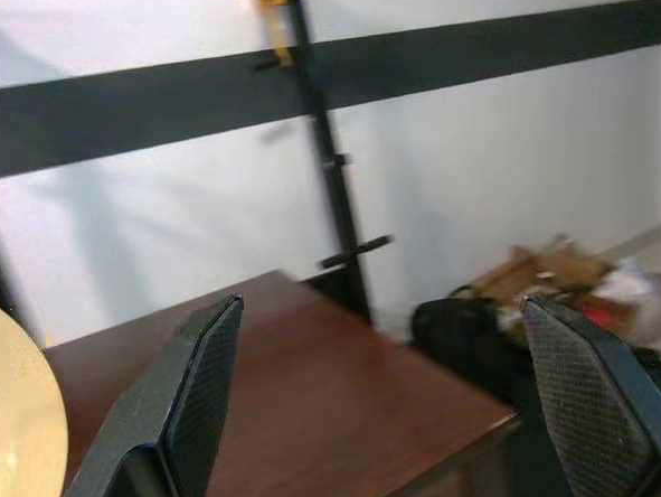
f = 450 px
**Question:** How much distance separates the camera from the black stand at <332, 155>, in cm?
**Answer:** 117.4

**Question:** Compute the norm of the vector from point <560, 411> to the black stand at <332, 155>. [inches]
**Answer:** 44.0

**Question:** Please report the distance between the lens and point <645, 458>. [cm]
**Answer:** 6.5

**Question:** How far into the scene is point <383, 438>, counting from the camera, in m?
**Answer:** 0.374

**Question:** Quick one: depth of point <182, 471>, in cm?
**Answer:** 7.3

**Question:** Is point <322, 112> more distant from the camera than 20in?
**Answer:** Yes.

